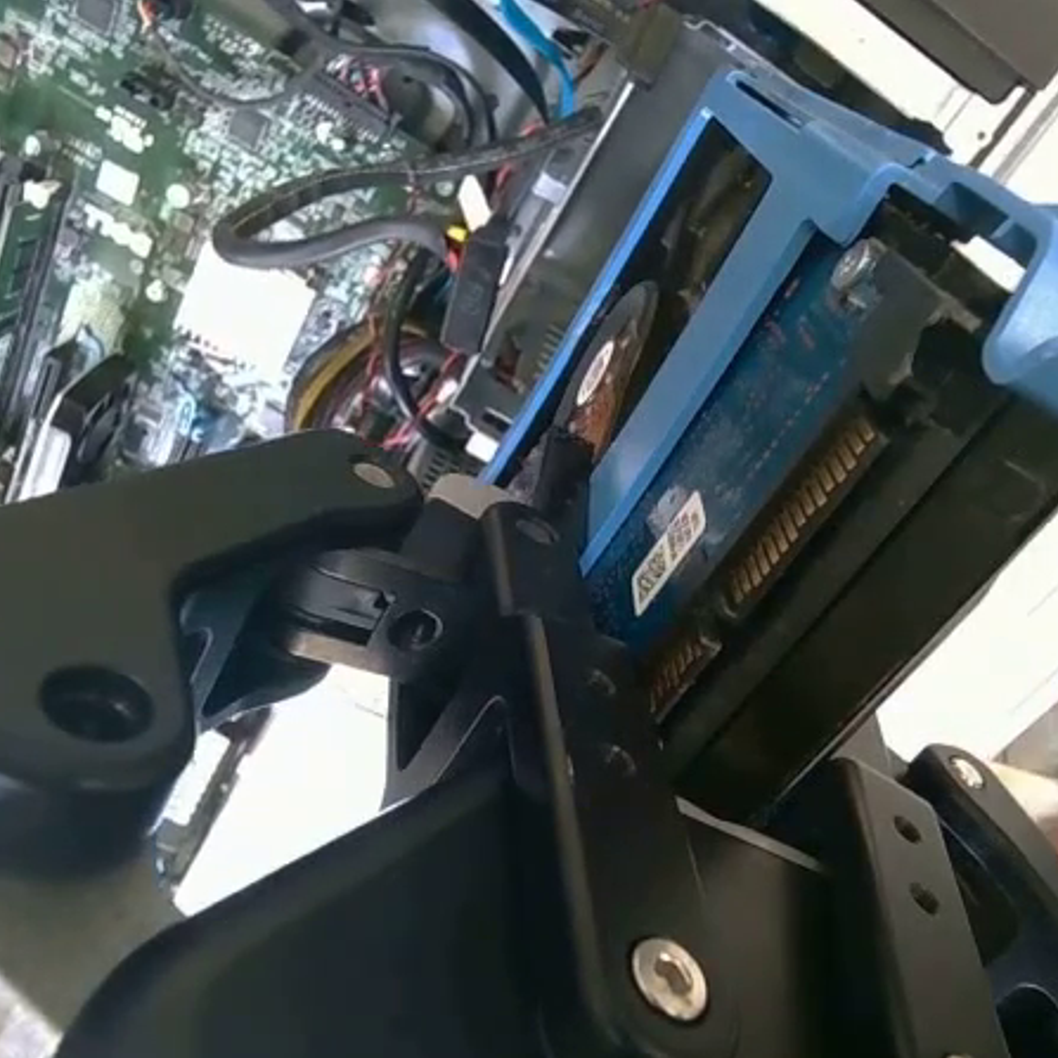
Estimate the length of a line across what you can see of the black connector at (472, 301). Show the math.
True span ≈ 2.5 cm
Opposite edges: (459, 352), (494, 219)
Span in pixels = sqrt((494 - 459)^2 + (352 - 219)^2) = 138 px
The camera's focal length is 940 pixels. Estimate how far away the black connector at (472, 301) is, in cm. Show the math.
Depth = focal length * true span / span in pixels = 940 * 2.5 / 138 = 17.0 cm
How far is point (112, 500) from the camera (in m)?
0.084
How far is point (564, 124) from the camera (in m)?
0.242
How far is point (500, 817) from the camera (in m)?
0.080
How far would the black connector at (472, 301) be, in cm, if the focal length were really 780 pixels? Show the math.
Depth = focal length * true span / span in pixels = 780 * 2.5 / 138 = 14.1 cm
